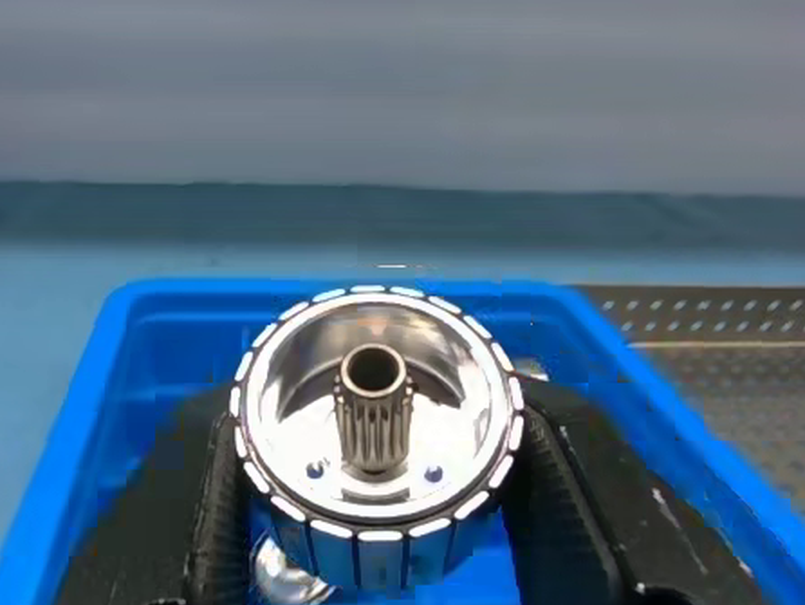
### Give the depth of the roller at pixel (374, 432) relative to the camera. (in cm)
7.7 cm

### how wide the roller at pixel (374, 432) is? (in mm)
33 mm

